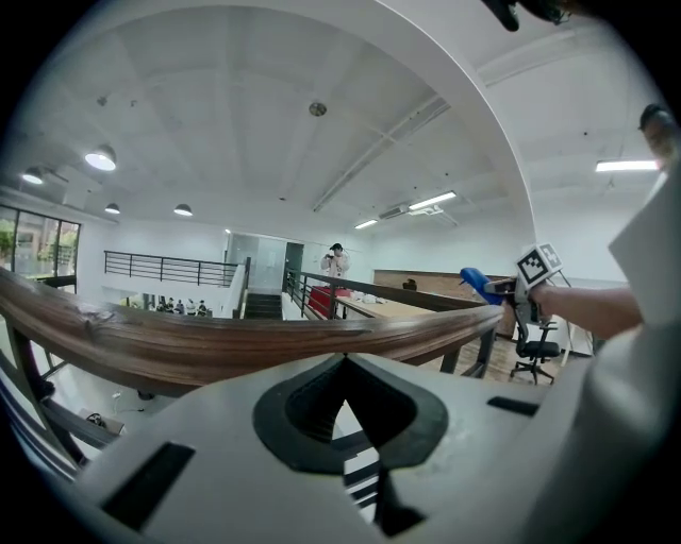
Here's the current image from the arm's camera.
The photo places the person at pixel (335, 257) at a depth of 3.35 m.
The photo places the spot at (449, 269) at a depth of 4.14 m.
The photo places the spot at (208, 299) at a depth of 4.67 m.
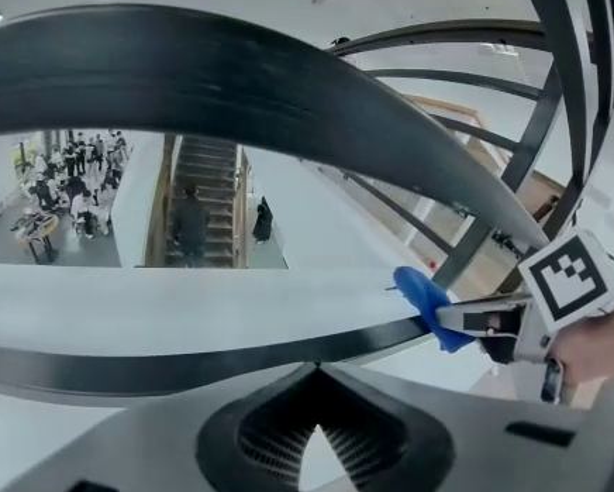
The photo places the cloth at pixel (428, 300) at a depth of 0.25 m.
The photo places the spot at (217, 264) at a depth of 3.59 m.
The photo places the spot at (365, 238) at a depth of 0.81 m.
